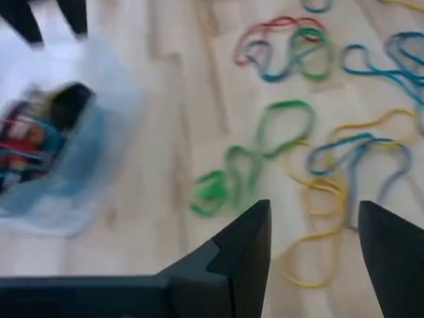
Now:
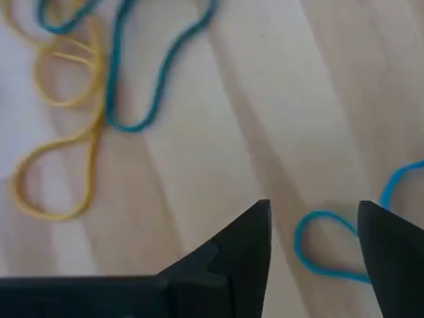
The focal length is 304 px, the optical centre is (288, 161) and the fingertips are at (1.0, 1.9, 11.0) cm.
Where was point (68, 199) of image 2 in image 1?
[317, 274]
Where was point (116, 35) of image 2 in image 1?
[352, 174]
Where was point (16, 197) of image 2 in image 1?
[283, 269]
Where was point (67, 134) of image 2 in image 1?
[318, 231]
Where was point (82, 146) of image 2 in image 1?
[328, 240]
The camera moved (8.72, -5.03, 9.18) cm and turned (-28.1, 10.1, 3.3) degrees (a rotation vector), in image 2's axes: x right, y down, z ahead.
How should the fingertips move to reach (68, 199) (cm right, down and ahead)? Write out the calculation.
In image 1: (317, 274)
Lens distortion: small
Without the rotation = (317, 274) rotated by (28.1, -10.1, -3.3) degrees = (264, 119)
Disparity in x = 264 - 68 = 196 px
Pixels from centre = 264 - 288 = -24 px
Depth = (focal length · move right - pixels from centre · move ahead) / disparity = (304 · 8.72 - (-24) · 9.18) / 196 = (2650.88 - (-220.32)) / 196 = 2871.2 / 196 = 14.6 cm
Right of the camera ≈ -10.7 cm
Down from the camera ≈ 1.9 cm
Offset = (right, down, depth) - fingertips = (-10.7, 1.9, 14.6) - (1.0, 1.9, 11.0) = (-11.7, 0.0, 3.6) cm
Would the fingertips close on that exact spot? no
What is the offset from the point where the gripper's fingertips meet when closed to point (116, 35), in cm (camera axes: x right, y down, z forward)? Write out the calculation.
In image 1: (352, 174)
Lens distortion: small
Without the rotation = (352, 174) rotated by (28.1, -10.1, -3.3) degrees = (296, 14)
Disparity in x = 296 - 116 = 180 px
Pixels from centre = 296 - 288 = 8 px
Depth = (focal length · move right - pixels from centre · move ahead) / disparity = (304 · 8.72 - 8 · 9.18) / 180 = (2650.88 - 73.44) / 180 = 2577.44 / 180 = 14.3 cm
Right of the camera = (x - centre x) · depth / focal length = (116 - 288) · 14.3 / 304 = -8.1 cm
Down from the camera = (y - centre y) · depth / focal length = (35 - 161) · 14.3 / 304 = -5.9 cm
Offset = (right, down, depth) - fingertips = (-8.1, -5.9, 14.3) - (1.0, 1.9, 11.0) = (-9.1, -7.8, 3.3) cm
Would the fingertips close on that exact spot? no
